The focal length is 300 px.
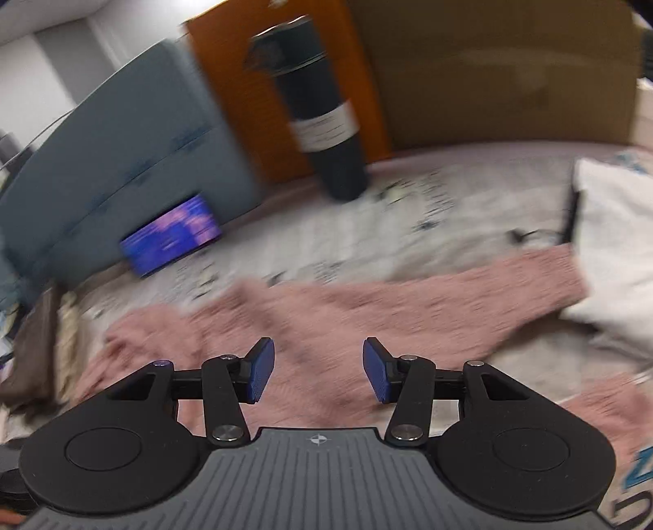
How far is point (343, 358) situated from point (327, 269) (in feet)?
0.331

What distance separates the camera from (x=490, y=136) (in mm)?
347

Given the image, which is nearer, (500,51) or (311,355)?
(311,355)

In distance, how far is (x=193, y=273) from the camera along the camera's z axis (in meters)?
0.371

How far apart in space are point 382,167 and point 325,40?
0.592ft

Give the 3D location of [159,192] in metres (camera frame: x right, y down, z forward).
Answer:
(-0.229, -0.116, 0.379)

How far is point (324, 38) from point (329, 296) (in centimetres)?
29.8

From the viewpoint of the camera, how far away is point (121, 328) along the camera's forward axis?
0.984 ft

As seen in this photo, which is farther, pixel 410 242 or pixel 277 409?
pixel 410 242

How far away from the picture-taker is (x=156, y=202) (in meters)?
0.388

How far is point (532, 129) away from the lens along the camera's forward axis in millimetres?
317

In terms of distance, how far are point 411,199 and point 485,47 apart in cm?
22.9

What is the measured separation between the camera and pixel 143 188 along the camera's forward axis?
1.207 ft

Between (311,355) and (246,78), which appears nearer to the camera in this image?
(311,355)

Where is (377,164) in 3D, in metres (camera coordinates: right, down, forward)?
(0.075, -0.146, 0.383)

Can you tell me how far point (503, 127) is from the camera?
1.091ft

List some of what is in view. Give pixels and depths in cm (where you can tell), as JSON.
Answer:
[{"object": "lit phone", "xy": [171, 237], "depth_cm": 40.5}, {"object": "white pillow", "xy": [612, 245]}, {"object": "sweater", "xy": [367, 310], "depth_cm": 22.4}]

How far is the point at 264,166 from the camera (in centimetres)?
43.5
